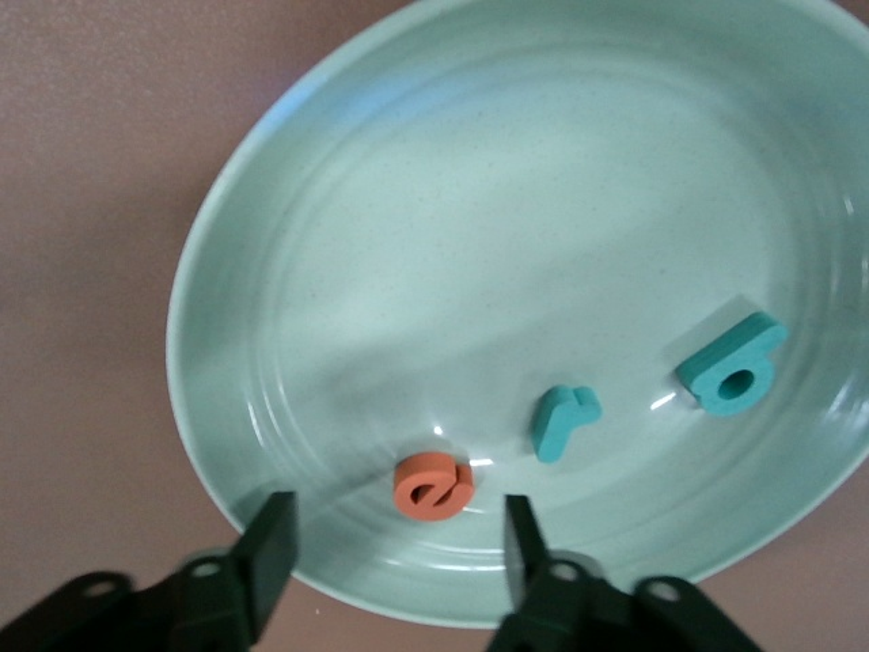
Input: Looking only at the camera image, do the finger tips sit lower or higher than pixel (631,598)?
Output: Higher.
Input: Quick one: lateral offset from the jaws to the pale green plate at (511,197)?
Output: Right 1.1 in.
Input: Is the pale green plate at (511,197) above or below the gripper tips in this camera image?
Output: Above.
